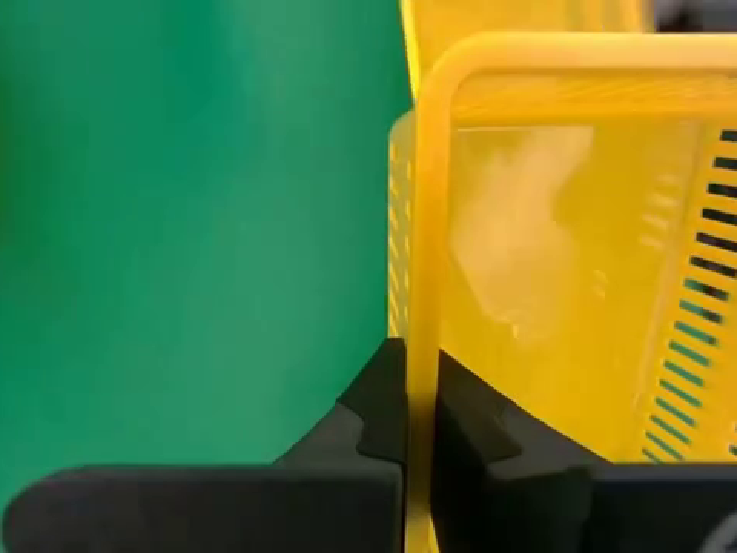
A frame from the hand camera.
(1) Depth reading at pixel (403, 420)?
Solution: around 7.0 centimeters
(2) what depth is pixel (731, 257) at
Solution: around 16.4 centimeters
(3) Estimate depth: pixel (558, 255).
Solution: around 18.1 centimeters
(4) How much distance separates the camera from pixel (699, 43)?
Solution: around 6.7 centimeters
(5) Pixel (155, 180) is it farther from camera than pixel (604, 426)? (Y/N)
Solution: Y
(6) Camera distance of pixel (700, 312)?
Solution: around 17.6 centimeters
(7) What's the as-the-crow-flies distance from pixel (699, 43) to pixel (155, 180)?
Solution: around 26.6 centimeters
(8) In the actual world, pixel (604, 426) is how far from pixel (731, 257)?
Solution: around 7.9 centimeters
